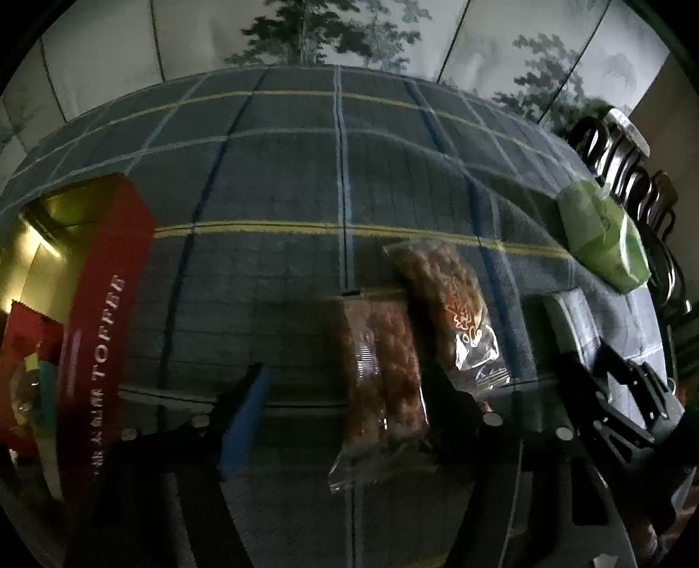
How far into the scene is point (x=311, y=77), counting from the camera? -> Roughly 11.1 inches from the viewpoint.
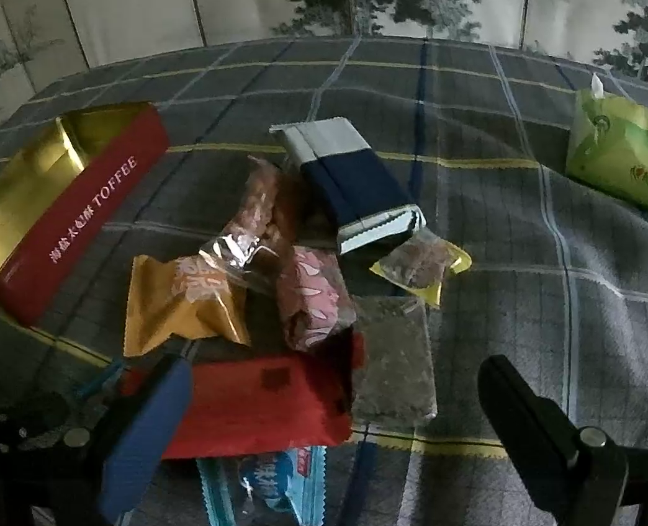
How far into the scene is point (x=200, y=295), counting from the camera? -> Roughly 7.7 inches from the viewpoint.
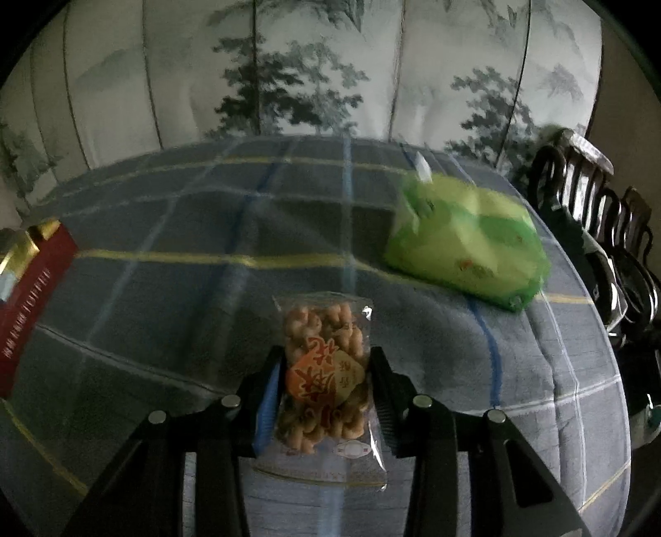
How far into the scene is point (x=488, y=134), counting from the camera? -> Roughly 29.9 inches from the viewpoint.
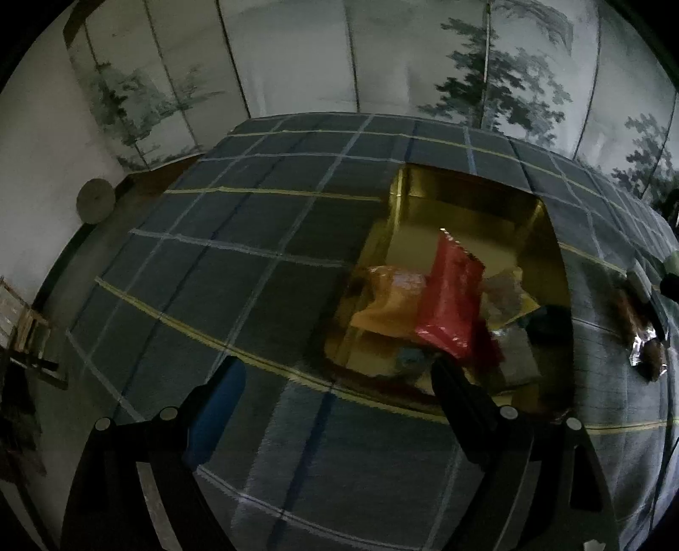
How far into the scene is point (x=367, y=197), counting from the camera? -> Roughly 12.5 inches from the viewpoint.
